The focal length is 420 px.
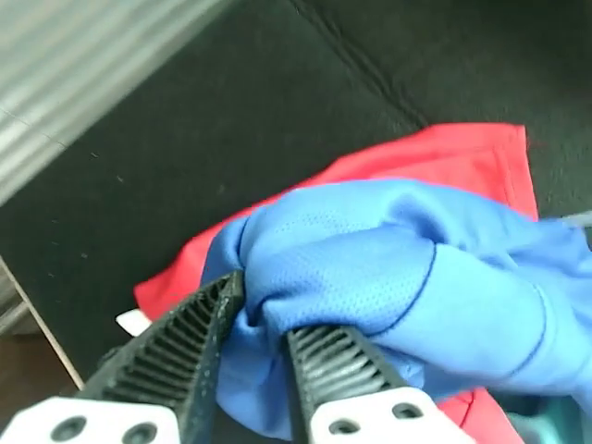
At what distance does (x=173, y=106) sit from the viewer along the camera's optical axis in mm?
329

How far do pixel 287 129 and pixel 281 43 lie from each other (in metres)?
0.069

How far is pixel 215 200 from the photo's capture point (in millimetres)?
310

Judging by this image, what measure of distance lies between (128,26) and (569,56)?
33.0 centimetres

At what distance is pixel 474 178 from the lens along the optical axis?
24.6 cm

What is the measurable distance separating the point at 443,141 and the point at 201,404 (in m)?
0.220

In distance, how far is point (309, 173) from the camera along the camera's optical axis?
11.87 inches

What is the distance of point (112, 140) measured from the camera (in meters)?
0.333

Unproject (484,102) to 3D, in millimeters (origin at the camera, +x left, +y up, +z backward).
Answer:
(-129, 82, -289)

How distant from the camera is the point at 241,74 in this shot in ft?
1.060

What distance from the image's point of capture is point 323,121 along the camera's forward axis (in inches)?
12.08

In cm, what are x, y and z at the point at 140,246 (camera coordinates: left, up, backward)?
(11.8, -1.9, -31.4)

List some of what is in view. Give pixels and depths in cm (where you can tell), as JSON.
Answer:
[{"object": "blue shirt", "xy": [399, 277]}, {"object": "red shirt", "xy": [444, 162], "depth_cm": 25.0}]

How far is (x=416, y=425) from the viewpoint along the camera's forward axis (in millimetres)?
73

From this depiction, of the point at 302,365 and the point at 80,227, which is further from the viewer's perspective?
the point at 80,227

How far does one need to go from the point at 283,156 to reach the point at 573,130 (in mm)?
195

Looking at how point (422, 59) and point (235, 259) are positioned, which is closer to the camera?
point (235, 259)
